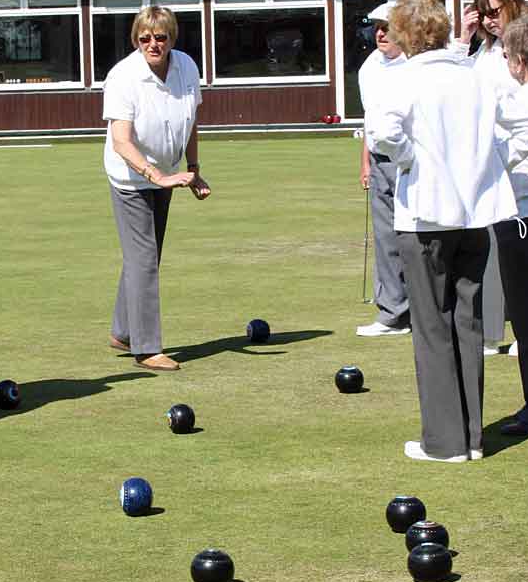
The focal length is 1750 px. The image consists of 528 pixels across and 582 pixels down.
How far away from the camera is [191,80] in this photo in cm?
933

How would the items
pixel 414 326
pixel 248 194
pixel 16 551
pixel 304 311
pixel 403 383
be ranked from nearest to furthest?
pixel 16 551
pixel 414 326
pixel 403 383
pixel 304 311
pixel 248 194

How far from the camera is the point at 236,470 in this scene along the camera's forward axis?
22.6 feet

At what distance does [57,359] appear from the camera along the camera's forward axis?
9570 millimetres

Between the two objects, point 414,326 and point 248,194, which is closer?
point 414,326

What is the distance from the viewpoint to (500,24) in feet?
27.2

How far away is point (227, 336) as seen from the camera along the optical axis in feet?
33.8

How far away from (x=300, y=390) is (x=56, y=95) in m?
27.2

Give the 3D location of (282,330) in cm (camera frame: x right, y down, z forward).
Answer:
(11, 23, 1046)

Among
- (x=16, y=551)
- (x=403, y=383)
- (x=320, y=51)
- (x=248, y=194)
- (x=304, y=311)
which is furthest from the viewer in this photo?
(x=320, y=51)

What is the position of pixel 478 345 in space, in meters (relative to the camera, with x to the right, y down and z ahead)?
(0.85, 0.21, 7.01)

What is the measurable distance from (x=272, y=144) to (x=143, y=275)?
819 inches

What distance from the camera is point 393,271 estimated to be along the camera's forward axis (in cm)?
1032

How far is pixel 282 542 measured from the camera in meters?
5.82

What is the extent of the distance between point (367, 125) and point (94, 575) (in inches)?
114

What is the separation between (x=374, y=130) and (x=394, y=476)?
135 cm

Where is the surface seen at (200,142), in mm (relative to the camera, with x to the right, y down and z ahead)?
(-1120, -2635, 30905)

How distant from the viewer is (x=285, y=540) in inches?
230

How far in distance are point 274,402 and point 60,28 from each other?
27476mm

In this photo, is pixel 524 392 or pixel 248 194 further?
pixel 248 194

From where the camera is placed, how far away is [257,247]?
47.3 ft

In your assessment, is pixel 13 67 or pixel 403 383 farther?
pixel 13 67

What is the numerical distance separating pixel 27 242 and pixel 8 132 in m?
20.4
